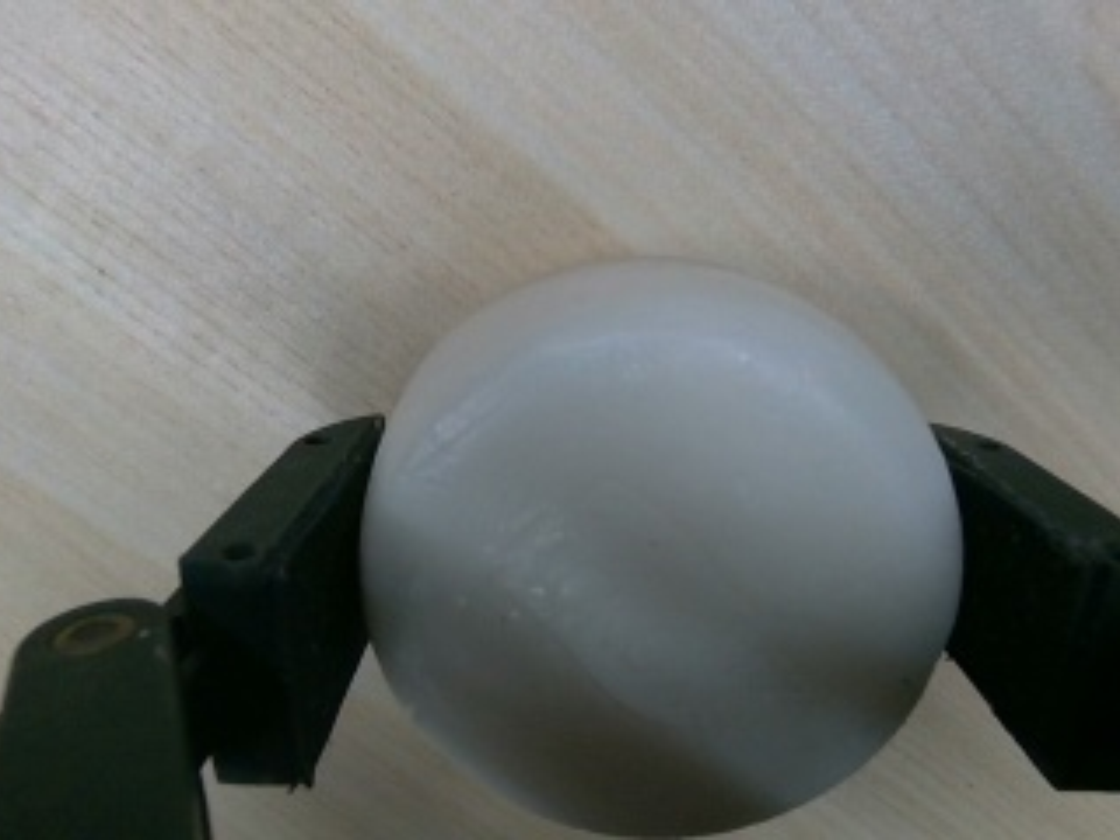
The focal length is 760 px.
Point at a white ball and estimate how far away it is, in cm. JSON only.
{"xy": [663, 526], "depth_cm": 7.2}
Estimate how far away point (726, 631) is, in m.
0.074
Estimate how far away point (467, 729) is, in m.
0.080
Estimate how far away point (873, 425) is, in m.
0.073
